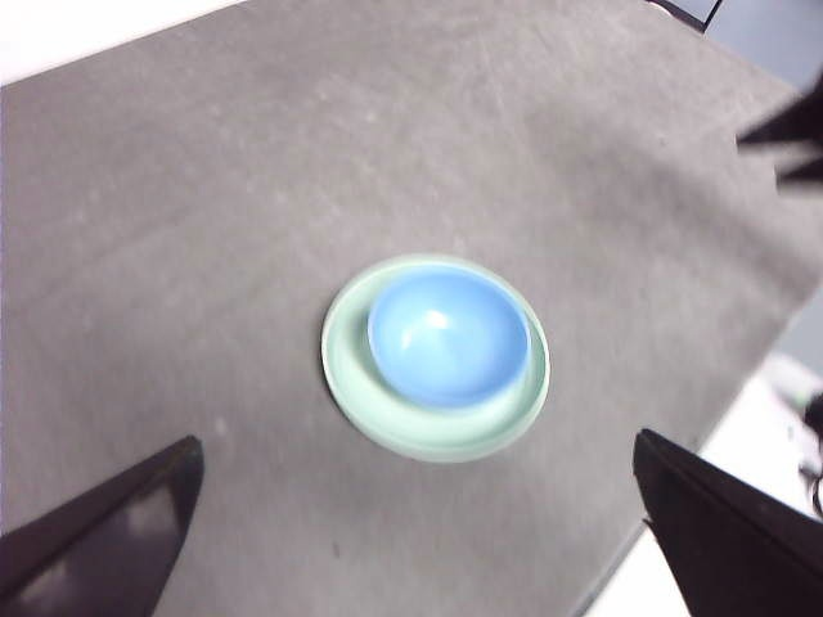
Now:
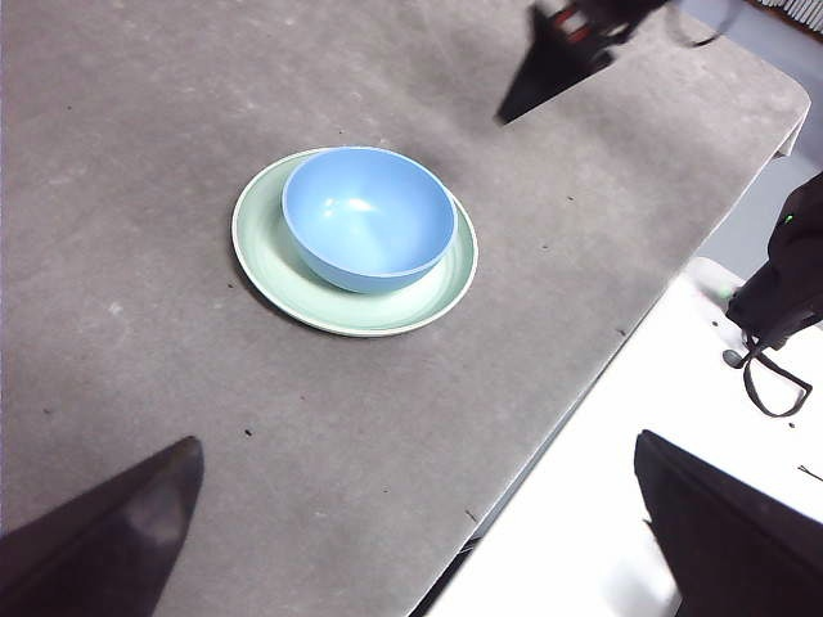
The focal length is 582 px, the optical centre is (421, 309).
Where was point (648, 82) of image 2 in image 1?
[725, 158]
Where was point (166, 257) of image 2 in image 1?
[267, 375]
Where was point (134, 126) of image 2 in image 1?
[238, 243]
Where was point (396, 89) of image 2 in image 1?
[471, 186]
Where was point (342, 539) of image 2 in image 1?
out of view
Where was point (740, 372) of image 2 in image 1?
[815, 486]
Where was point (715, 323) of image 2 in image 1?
[791, 431]
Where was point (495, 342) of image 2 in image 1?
[566, 456]
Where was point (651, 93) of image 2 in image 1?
[728, 170]
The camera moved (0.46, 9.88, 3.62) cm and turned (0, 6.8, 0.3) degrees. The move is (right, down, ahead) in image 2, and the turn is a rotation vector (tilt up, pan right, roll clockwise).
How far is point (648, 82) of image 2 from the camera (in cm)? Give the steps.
Same point in image 1: (725, 158)
Lens distortion: small
Without the rotation = (725, 158) rotated by (0, -6.8, -0.3) degrees = (641, 165)
Disparity in y = 165 - 82 = 83 px
Pixels from centre = 165 - 309 = -144 px
Depth = (focal length × move down - pixels from centre × move ahead) / disparity = (582 × 9.88 - (-144) × 3.62) / 83 = (5750.16 - (-521.28)) / 83 = 6271.44 / 83 = 75.6 cm
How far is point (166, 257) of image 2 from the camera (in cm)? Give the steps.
Same point in image 1: (267, 375)
Lens distortion: small
Without the rotation = (267, 375) rotated by (0, -6.8, -0.3) degrees = (191, 379)
Disparity in y = 379 - 257 = 122 px
Pixels from centre = 379 - 309 = 70 px
Depth = (focal length × move down - pixels from centre × move ahead) / disparity = (582 × 9.88 - 70 × 3.62) / 122 = (5750.16 - 253.4) / 122 = 5496.76 / 122 = 45.1 cm
